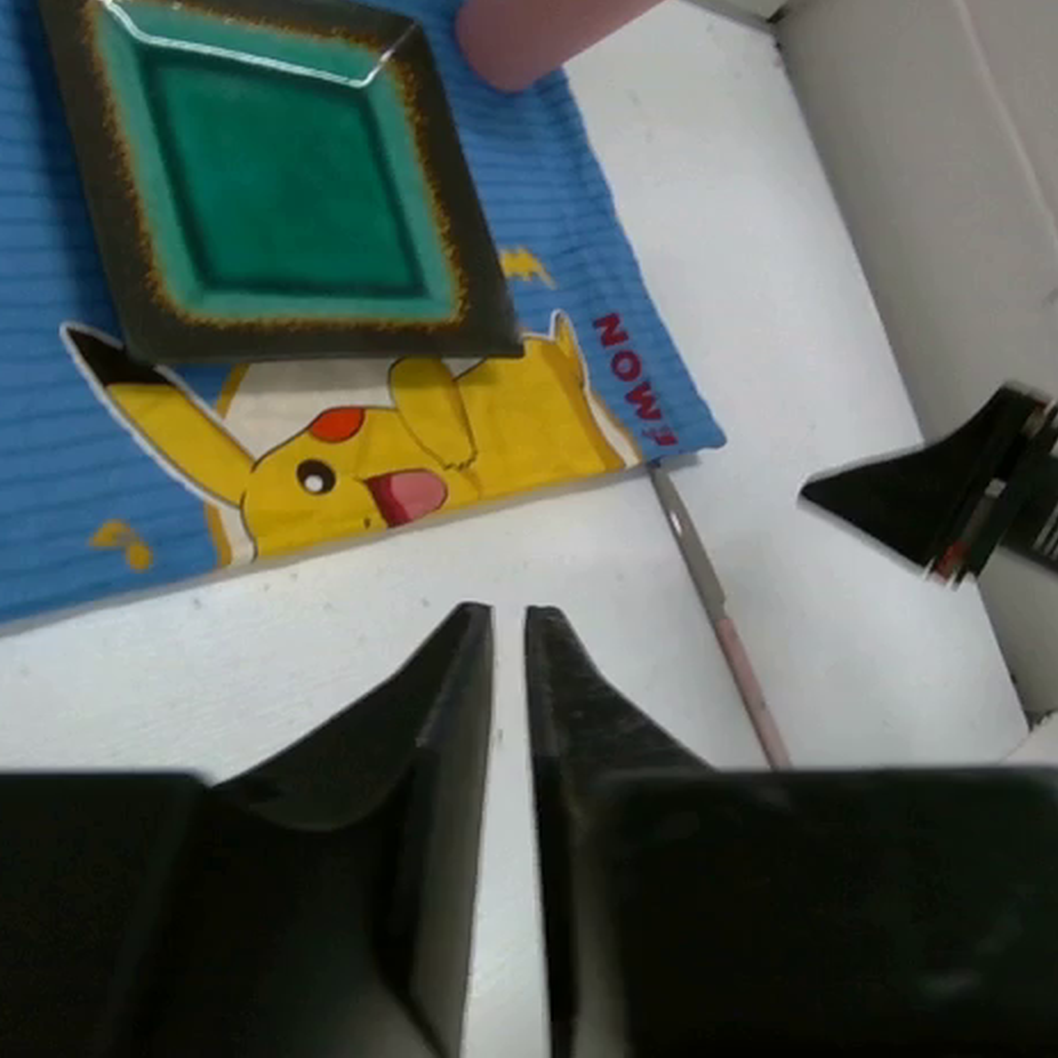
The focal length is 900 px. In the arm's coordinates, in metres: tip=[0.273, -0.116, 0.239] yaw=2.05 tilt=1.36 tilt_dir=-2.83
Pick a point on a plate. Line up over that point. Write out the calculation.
Plate: at (270, 179)
Going straight down, the gripper lands at: (126, 772)
Offset right in the image ≈ 0.016 m
Offset up in the image ≈ 0.272 m
Image right, in the arm's axes = (cos(yaw), sin(yaw)) = (cos(2.05), sin(2.05)) = (-0.461, 0.887)
Image up, in the arm's axes = (-sin(yaw), cos(yaw)) = (-0.887, -0.461)
Move = offset right · image right + offset up · image up = 0.016 · (-0.461, 0.887) + 0.272 · (-0.887, -0.461) = (-0.249, -0.111) m
Target = tip + move = (0.273, -0.116) + (-0.249, -0.111) = (0.024, -0.227) m
Distance to move = √((-0.249)² + (-0.111)²) = 0.273 m
Lined up already (within 0.02 m)? 0.273 ≥ 0.02, so no
